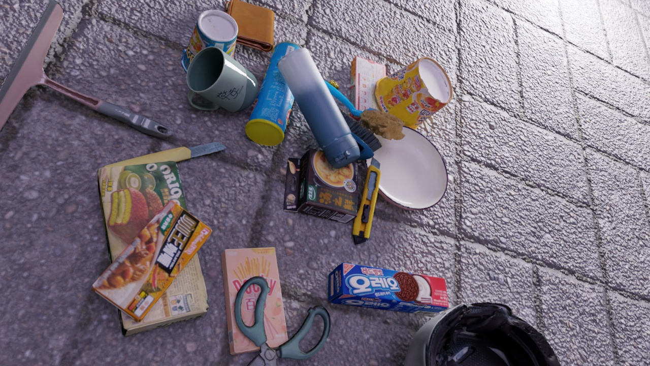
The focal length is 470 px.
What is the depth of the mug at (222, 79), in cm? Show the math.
Edge pixels: (186, 81), (257, 81)
Physical size across the view ≈ 12.5 cm
Size in pixels = 257 - 186 = 71 px
Depth = focal length * physical size / size in pixels = 470 * 12.5 / 71 = 82.7 cm
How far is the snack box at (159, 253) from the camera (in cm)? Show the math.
Edge pixels: (189, 212), (114, 305)
Physical size across the view ≈ 16.1 cm
Size in pixels = sqrt((189 - 114)^2 + (305 - 212)^2) = 119 px
Depth = focal length * physical size / size in pixels = 470 * 16.1 / 119 = 63.6 cm
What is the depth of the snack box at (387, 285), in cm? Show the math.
Edge pixels: (327, 281), (447, 297)
Physical size across the view ≈ 20.9 cm
Size in pixels = sqrt((447 - 327)^2 + (297 - 281)^2) = 121 px
Depth = focal length * physical size / size in pixels = 470 * 20.9 / 121 = 81.2 cm
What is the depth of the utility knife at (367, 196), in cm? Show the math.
Edge pixels: (375, 158), (358, 244)
Physical size across the view ≈ 16.2 cm
Size in pixels = sqrt((375 - 358)^2 + (244 - 158)^2) = 88 px
Depth = focal length * physical size / size in pixels = 470 * 16.2 / 88 = 86.5 cm
